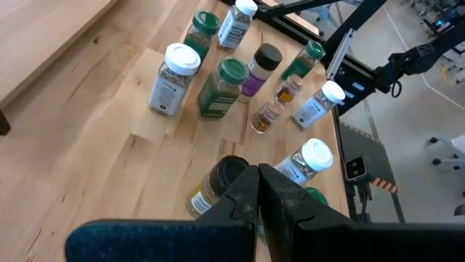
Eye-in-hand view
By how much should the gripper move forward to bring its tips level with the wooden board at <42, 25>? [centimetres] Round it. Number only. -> 23
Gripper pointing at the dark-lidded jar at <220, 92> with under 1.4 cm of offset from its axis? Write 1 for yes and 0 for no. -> 0
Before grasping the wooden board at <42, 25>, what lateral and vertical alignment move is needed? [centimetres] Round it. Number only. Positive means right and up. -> (-26, +8)
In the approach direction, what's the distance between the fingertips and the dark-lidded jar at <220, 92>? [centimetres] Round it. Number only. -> 24
